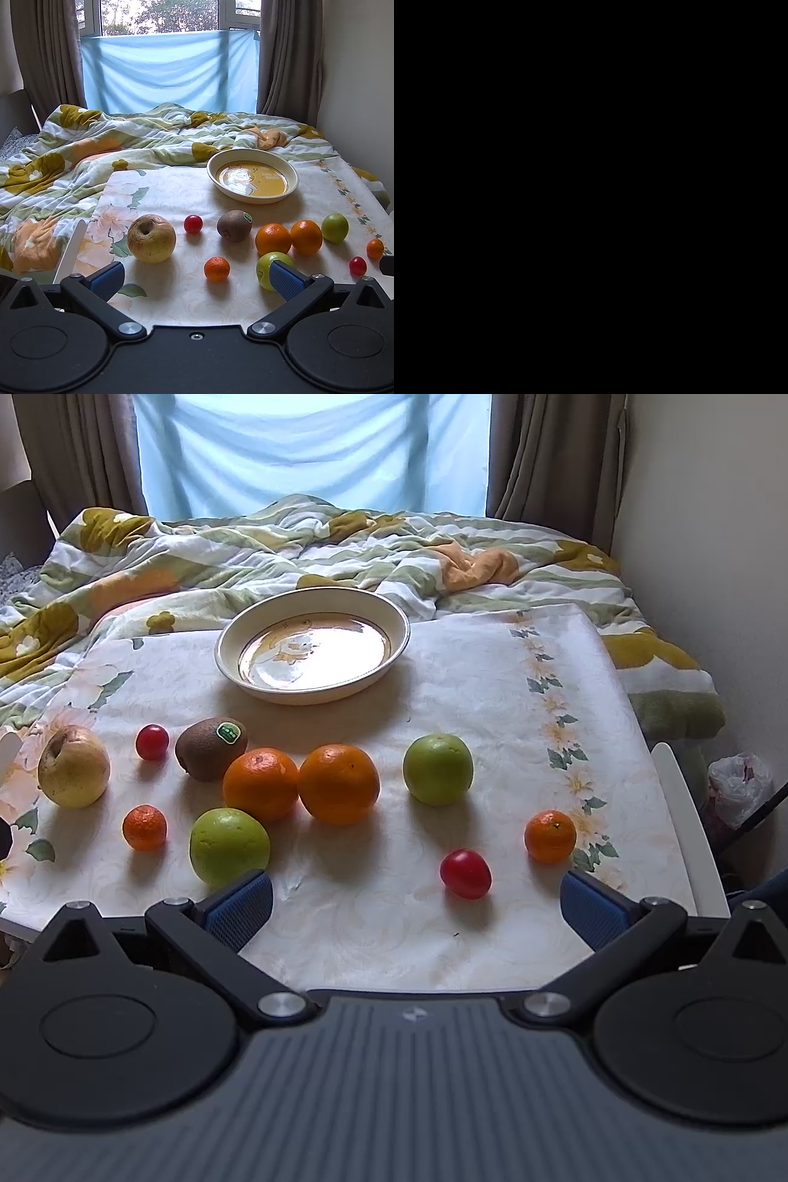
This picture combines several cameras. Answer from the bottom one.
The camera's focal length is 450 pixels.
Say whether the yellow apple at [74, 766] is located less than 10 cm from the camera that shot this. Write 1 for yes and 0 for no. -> 0
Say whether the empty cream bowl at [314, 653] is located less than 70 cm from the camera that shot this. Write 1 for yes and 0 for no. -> 1
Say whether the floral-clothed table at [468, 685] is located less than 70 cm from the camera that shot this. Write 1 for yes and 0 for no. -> 1
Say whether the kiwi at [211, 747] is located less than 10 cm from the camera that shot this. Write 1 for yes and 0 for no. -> 0
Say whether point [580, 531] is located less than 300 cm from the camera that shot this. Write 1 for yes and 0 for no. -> 1
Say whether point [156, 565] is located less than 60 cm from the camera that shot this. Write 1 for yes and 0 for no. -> 0
